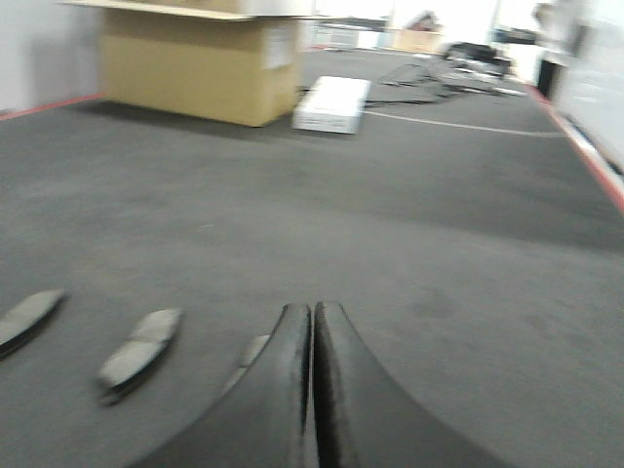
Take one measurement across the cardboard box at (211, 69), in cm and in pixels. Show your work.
Actual size ≈ 50.2 cm
Opposite edges: (102, 63), (299, 74)
Apparent size = √((299 - 102)² + (74 - 63)²) = 197 px
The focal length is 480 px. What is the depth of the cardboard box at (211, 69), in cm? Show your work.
Distance = focal length · actual size / apparent size = 480 · 50.2 / 197 = 122.3 cm
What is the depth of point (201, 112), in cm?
119.8
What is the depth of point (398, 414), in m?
0.071
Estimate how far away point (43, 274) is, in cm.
53.4
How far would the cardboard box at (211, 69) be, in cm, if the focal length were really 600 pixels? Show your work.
Distance = focal length · actual size / apparent size = 600 · 50.2 / 197 = 152.9 cm
